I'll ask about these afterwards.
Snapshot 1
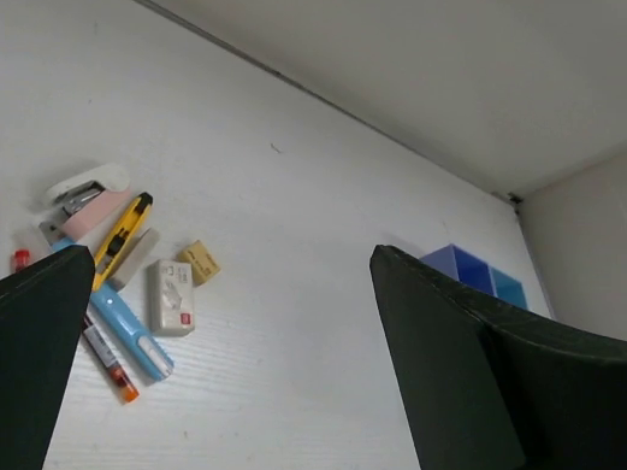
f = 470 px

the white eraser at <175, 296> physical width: 3.6 centimetres
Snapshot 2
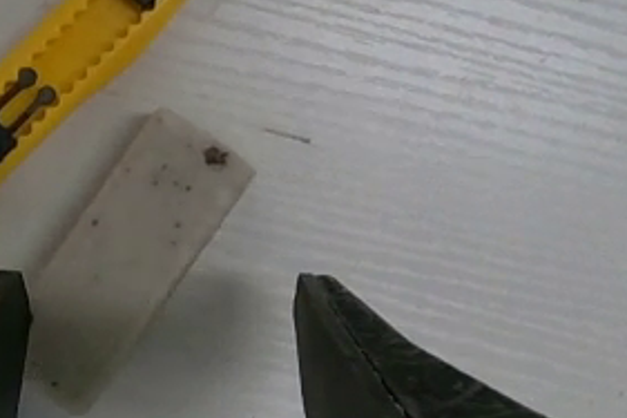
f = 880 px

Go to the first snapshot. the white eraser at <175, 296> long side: 5.8 centimetres
